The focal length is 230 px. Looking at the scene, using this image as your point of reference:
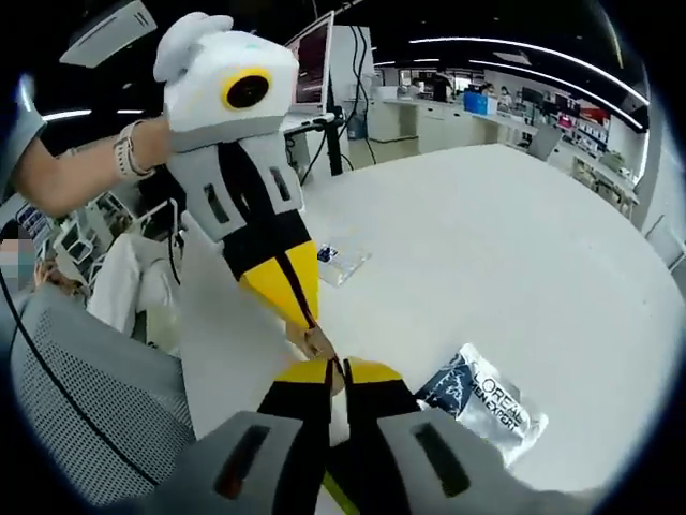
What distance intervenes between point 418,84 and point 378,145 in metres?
2.273

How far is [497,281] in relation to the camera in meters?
0.212

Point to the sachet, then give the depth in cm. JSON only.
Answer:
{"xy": [318, 342], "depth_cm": 12.6}

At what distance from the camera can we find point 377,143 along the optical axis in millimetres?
3352

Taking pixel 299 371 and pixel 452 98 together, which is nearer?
pixel 299 371

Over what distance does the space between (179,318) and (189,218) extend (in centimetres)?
19.1

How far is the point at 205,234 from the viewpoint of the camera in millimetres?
101

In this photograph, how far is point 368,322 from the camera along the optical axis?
0.200 metres

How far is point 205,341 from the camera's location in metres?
0.193

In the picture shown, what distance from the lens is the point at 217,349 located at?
18.7 cm

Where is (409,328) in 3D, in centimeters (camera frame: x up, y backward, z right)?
(-6.4, -18.9, 6.2)

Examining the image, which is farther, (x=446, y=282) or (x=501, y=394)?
(x=446, y=282)

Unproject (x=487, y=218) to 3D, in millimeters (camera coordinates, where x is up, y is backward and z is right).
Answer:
(62, -303, 235)

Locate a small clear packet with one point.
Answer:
[342, 259]

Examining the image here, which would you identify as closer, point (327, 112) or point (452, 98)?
point (327, 112)

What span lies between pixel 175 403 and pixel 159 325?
2.128 feet

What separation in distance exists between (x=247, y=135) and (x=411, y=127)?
3958 millimetres

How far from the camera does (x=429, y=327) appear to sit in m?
0.186

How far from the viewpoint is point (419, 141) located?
8.737 feet
